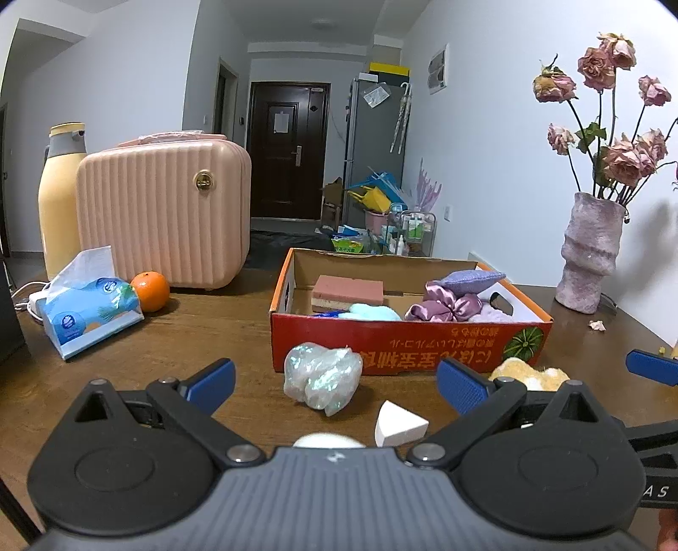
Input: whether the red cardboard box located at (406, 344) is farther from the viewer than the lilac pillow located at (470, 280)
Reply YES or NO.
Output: NO
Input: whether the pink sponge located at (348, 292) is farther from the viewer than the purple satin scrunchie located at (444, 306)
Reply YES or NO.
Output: YES
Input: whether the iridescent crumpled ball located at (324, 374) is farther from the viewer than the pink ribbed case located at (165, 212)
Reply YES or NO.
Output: NO
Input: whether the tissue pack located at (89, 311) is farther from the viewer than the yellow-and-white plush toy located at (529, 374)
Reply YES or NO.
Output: YES
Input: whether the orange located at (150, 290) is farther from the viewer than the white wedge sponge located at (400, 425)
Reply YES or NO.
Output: YES
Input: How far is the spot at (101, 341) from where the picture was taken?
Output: 322 mm
